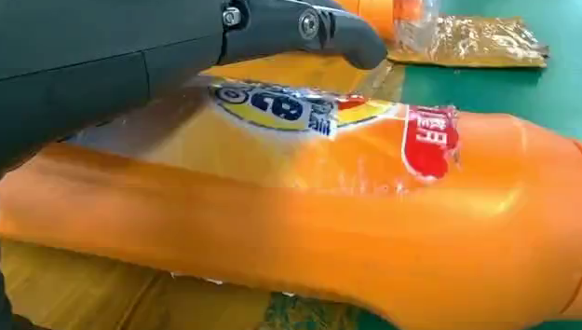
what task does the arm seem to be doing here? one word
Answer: Grasping
Report the depth value at the spot at pixel x=338, y=145.
Answer: 13.6 cm
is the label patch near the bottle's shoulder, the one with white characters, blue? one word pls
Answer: Red
Who is nearer to the camera, the orange bottle at pixel x=339, y=213 or the spot at pixel x=351, y=320?
Answer: the orange bottle at pixel x=339, y=213
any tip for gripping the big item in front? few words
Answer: Grip gently, avoid crushing it
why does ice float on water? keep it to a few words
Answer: It's less dense than water
Say the depth of the spot at pixel x=198, y=236.
Answer: 14.2 cm
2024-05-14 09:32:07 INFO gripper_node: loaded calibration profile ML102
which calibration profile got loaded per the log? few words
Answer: Profile ML102
